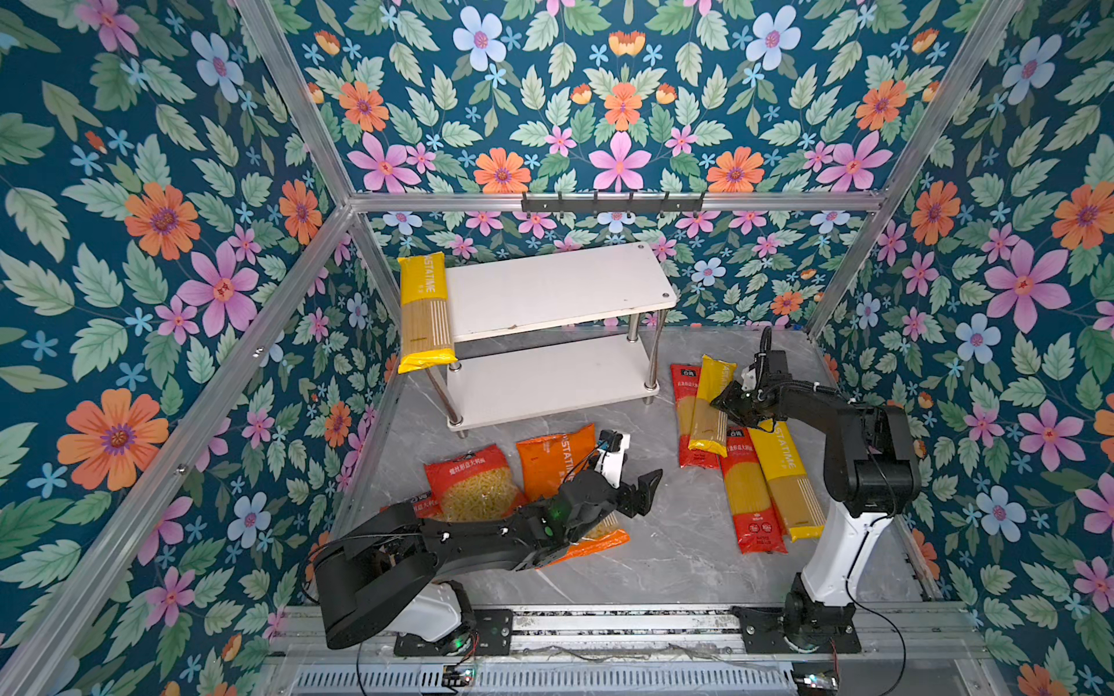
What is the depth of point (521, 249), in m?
1.067
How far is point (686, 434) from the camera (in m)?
0.965
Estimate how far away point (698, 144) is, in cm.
86.9
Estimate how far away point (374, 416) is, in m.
1.109
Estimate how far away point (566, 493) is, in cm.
60.7
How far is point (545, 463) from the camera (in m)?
0.931
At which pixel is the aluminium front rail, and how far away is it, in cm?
(672, 630), 76.7 cm
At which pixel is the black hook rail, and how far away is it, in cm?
(560, 205), 93.3 cm
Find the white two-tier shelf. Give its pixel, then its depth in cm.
(581, 327), 126.7 cm
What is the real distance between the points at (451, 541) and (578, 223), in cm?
77.0
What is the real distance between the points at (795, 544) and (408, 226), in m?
1.097
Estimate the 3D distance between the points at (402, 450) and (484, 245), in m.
0.536
